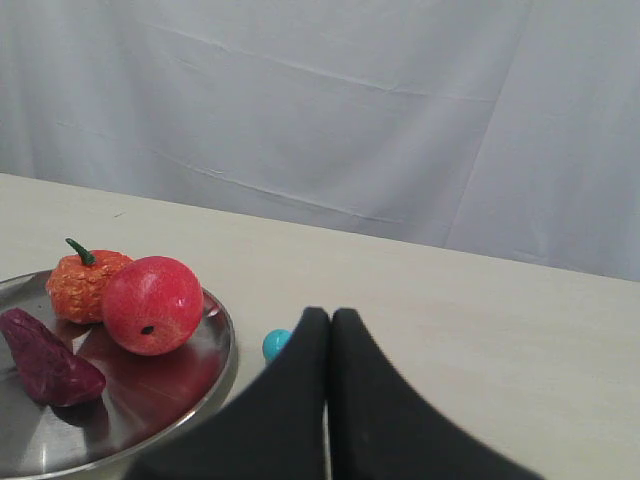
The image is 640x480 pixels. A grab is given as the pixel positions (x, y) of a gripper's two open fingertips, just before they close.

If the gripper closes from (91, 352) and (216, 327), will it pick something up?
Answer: No

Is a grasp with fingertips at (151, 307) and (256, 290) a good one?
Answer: No

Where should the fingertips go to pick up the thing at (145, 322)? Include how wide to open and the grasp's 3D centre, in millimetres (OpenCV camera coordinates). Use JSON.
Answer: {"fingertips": [[95, 309], [206, 288]], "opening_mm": 90, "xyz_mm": [-142, 68, 425]}

